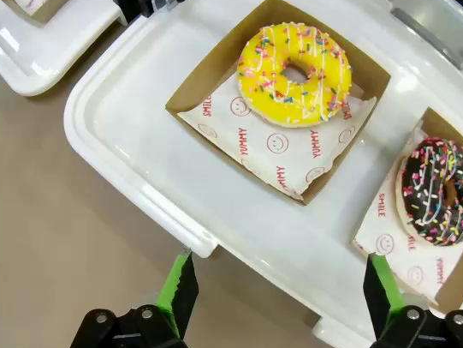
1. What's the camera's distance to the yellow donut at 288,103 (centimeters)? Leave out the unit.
23.0
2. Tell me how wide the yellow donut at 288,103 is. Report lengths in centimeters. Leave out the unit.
8.9
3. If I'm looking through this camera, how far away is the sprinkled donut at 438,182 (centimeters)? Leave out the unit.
22.4
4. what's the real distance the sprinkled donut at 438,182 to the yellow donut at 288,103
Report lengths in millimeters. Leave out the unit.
136
